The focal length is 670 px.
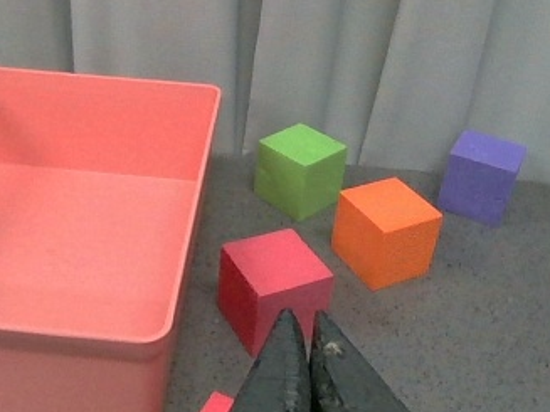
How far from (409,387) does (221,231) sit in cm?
22.2

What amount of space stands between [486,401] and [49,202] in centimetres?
40.2

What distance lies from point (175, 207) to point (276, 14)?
20.6cm

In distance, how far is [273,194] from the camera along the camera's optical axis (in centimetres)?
64.0

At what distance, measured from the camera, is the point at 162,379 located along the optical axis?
0.372 m

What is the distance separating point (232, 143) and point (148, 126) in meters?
0.119

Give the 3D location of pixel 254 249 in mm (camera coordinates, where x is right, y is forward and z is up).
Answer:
(-15, 481, -31)

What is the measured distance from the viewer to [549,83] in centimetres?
67.4

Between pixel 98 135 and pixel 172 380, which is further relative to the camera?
pixel 98 135

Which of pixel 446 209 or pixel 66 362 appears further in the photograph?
pixel 446 209

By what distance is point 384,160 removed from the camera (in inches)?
28.41

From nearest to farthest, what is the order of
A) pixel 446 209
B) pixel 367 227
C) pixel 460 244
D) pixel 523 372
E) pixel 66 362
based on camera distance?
pixel 66 362, pixel 523 372, pixel 367 227, pixel 460 244, pixel 446 209

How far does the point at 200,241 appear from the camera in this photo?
23.08 inches

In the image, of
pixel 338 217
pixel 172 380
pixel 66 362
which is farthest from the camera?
pixel 338 217

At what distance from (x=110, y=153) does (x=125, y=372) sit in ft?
1.115

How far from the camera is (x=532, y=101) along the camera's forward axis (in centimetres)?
68.7

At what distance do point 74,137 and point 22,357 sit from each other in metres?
0.333

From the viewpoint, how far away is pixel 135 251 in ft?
1.838

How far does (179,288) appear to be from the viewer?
0.374m

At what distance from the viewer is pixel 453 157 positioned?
631 millimetres

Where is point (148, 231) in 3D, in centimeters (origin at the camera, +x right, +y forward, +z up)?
(-11.2, 58.7, -2.2)

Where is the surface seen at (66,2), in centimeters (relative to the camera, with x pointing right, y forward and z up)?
(-21.1, 66.5, 20.5)

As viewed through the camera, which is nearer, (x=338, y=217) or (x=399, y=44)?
(x=338, y=217)
